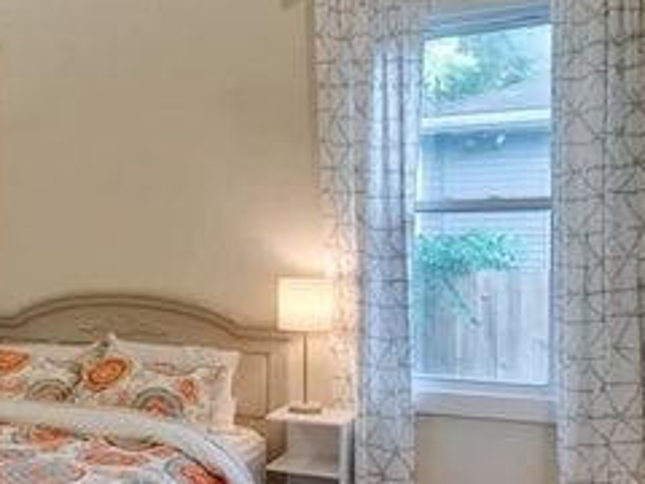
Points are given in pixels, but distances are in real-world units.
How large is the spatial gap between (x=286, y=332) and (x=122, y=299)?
0.81 metres

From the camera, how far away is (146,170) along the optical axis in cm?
412

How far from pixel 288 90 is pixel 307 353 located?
1095 millimetres

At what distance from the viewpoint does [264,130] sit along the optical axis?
12.9ft

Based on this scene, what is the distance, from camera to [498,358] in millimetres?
3743

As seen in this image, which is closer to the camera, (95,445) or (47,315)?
(95,445)

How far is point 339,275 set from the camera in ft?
12.2

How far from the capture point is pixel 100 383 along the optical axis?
3.71 meters

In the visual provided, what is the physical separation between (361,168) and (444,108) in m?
0.43

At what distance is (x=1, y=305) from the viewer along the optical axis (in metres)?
4.39

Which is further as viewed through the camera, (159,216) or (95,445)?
(159,216)

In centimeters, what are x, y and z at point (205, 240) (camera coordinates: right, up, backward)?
(-52, 1, -403)

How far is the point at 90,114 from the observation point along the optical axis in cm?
421

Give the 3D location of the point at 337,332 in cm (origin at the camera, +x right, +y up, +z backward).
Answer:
(4, -35, -374)

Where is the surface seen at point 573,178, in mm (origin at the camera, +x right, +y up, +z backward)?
(843, 230, -3457)

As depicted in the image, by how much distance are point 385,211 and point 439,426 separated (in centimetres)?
85

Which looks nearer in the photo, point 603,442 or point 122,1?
point 603,442

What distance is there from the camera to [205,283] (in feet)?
13.3

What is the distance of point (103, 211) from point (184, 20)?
3.16ft

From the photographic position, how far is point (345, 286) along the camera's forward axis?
12.1 feet

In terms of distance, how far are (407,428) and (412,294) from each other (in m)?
0.50
